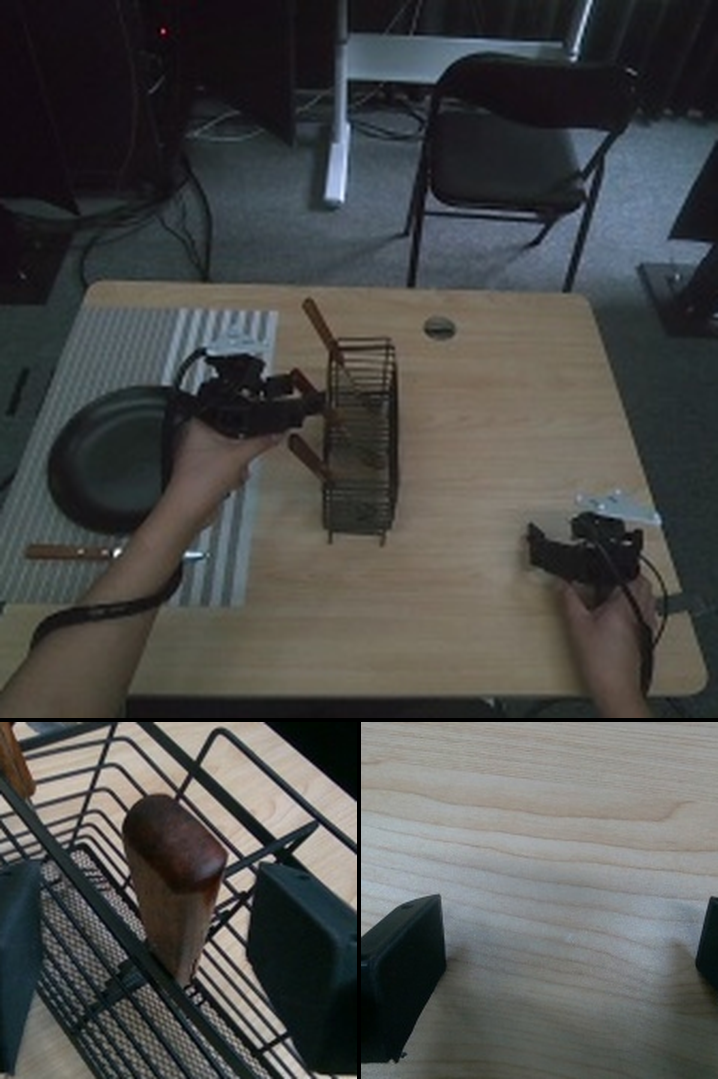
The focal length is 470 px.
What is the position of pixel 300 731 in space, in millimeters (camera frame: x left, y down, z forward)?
(-332, -472, 1340)

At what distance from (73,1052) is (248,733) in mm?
392

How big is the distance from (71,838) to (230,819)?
16.6 centimetres

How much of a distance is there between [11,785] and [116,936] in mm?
71

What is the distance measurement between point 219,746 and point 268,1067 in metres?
0.311

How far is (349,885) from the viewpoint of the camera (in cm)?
41.8

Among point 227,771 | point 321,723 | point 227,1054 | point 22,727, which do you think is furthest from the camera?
point 321,723

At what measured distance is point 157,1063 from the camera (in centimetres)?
25.2

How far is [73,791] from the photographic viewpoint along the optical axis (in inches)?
13.82

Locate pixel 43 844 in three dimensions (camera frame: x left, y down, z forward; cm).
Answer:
(4.6, -1.9, 15.4)

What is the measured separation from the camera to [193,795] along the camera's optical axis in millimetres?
407

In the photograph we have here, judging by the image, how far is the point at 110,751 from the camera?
0.396m

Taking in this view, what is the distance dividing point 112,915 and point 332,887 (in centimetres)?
30.1

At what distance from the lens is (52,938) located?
269mm

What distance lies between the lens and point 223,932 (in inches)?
12.83

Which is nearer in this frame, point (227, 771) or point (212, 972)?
point (212, 972)

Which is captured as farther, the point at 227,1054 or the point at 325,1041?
the point at 227,1054

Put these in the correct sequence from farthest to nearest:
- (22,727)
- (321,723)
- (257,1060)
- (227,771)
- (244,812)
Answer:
(321,723), (227,771), (22,727), (257,1060), (244,812)

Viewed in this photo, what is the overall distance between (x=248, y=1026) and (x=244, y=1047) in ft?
0.047

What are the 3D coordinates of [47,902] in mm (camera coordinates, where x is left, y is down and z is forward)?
(82, 1, 282)

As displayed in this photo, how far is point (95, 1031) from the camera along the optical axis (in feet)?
0.817

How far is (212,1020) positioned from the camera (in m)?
0.282

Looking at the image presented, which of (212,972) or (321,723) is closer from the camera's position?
(212,972)
